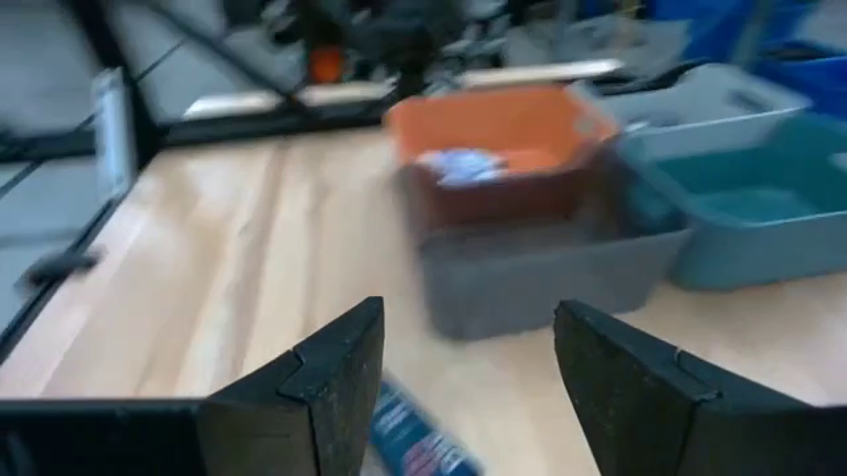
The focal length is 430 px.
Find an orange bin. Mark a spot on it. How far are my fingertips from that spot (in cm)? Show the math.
Where the fingertips would meet: at (467, 312), depth ≈ 10.9 cm
Orange bin: at (534, 124), depth ≈ 50.0 cm
Forward = object depth − fingertip depth = 50.0 − 10.9 = 39.1 cm
Right of the fingertips ≈ 11.6 cm
Down from the fingertips ≈ -15.3 cm
Straight-line distance = √(forward² + right² + down²) = √(39.1² + 11.6² + (-15.3)²) = 43.6 cm
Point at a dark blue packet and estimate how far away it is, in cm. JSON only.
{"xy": [416, 450], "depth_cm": 24.3}
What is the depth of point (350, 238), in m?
0.414
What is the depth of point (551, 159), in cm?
49.8
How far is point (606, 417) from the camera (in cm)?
8.0
